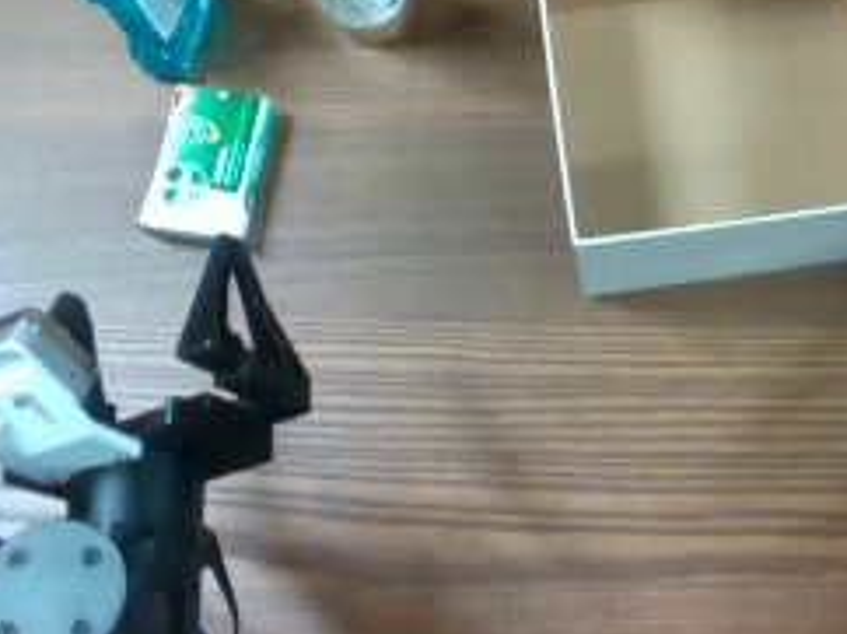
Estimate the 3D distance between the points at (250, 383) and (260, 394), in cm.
1.2
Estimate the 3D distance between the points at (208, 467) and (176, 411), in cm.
5.6
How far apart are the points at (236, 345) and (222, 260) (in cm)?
5.3
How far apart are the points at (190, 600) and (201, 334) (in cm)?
11.2
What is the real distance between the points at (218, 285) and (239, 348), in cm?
3.8
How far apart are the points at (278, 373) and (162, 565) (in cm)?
9.4
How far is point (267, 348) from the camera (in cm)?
72.6
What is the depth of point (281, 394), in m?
0.705
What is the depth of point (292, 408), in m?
0.719
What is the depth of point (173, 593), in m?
0.664
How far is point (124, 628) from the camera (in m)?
0.590
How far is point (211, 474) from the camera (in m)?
0.724
